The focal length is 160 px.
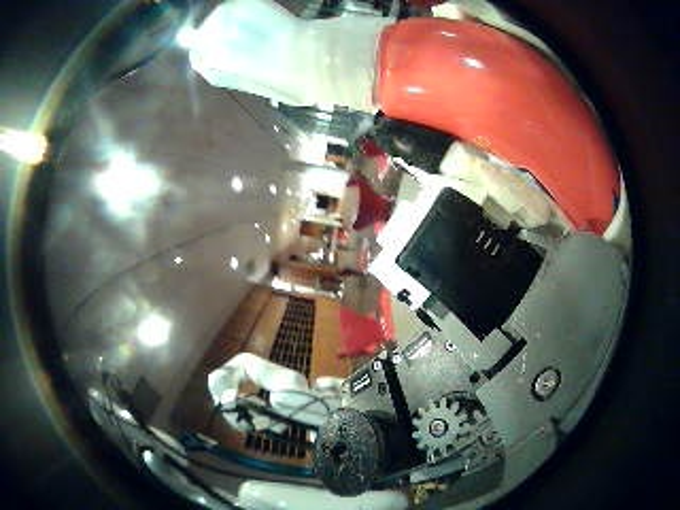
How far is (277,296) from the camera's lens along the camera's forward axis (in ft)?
14.585

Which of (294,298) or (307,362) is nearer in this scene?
(307,362)

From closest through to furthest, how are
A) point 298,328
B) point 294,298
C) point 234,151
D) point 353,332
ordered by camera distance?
point 353,332
point 234,151
point 298,328
point 294,298

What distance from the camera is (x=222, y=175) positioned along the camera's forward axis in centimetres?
232.0

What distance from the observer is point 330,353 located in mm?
3069

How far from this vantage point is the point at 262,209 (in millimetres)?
4053

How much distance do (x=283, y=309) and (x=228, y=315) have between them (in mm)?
1409

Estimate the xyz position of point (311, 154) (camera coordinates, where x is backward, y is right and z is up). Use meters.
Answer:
(-5.280, -0.982, 3.479)

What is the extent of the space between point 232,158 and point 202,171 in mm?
759

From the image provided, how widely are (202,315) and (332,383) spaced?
10.719 ft

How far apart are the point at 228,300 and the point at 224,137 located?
3.344m

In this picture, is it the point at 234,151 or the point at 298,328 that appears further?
the point at 298,328

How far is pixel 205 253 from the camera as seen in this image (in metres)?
2.338

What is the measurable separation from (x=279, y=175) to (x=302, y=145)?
1.696 m

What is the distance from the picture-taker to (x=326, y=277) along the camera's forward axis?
16.892 ft

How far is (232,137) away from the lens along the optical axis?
86.98 inches

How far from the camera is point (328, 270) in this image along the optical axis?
5090 mm

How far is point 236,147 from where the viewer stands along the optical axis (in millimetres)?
2430

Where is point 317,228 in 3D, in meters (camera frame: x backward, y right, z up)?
(-6.093, -0.793, 0.843)

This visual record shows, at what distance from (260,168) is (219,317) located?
11.616 feet

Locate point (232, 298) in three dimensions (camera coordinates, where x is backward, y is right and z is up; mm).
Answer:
(-3339, -2505, -1134)

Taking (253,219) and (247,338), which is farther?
(253,219)

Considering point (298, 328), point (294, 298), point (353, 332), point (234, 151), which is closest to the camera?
point (353, 332)
